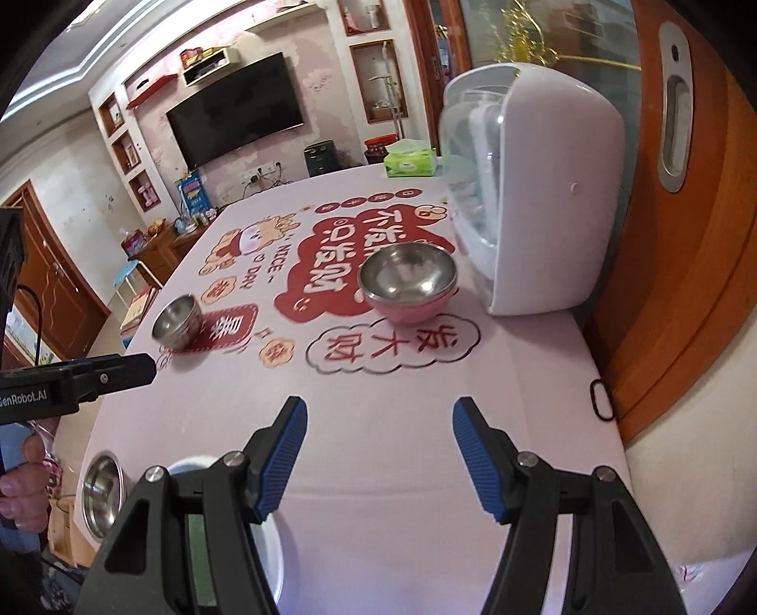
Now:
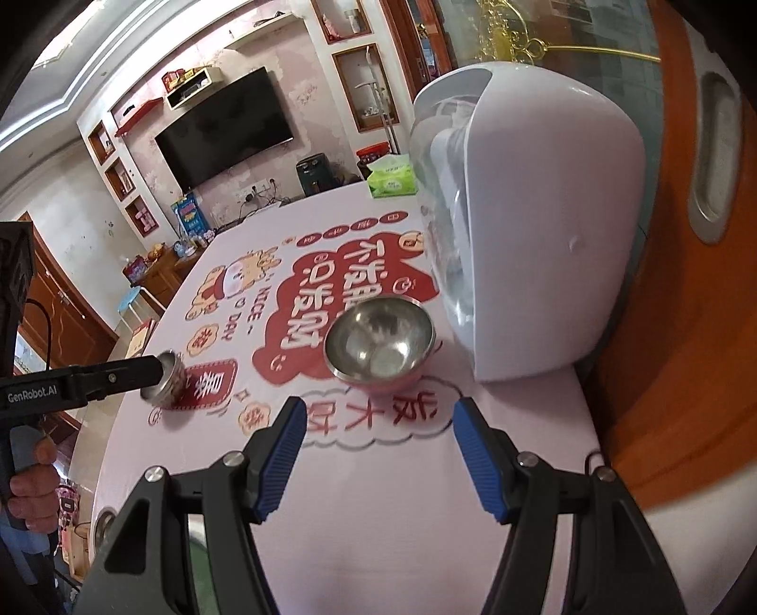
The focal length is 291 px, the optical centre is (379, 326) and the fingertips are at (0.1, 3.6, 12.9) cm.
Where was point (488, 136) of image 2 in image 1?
[517, 117]
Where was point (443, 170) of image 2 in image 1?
[479, 135]
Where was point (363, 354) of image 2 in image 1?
[391, 288]
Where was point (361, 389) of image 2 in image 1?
[390, 317]
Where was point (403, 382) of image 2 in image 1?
[432, 307]
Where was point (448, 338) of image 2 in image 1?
[466, 284]
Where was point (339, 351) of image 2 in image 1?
[372, 282]
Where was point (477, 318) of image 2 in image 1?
[499, 258]
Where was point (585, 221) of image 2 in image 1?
[583, 180]
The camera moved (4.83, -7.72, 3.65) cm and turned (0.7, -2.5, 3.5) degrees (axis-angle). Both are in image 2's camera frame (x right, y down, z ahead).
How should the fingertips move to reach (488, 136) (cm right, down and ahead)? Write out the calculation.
In image 1: (517, 117)
Lens distortion: too large to triangulate
Depth by eye ≈ 11.3 cm
Right of the camera ≈ 5.3 cm
Down from the camera ≈ -9.3 cm
From the fingertips = (right, down, depth) - fingertips = (5.3, -9.3, 11.3) - (0.1, 3.6, 12.9) = (5.2, -12.9, -1.6) cm
Between the fingers? no
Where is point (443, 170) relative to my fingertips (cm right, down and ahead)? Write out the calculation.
In image 1: (479, 135)
Lens distortion: too large to triangulate
Depth by eye ≈ 18.4 cm
Right of the camera ≈ 4.6 cm
Down from the camera ≈ -11.3 cm
From the fingertips = (right, down, depth) - fingertips = (4.6, -11.3, 18.4) - (0.1, 3.6, 12.9) = (4.5, -14.9, 5.5) cm
Between the fingers? no
